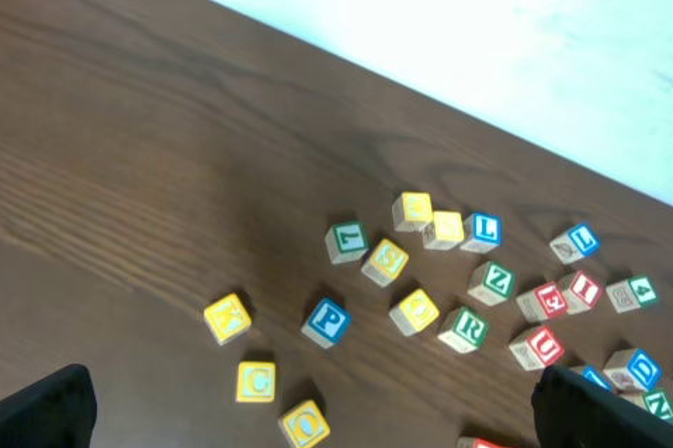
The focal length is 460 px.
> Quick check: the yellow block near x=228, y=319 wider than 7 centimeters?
nope
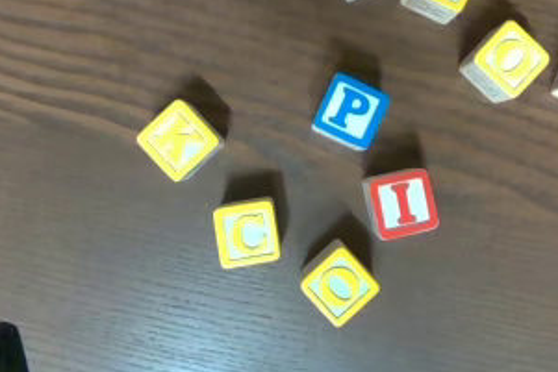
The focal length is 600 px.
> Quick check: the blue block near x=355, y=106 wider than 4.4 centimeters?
nope
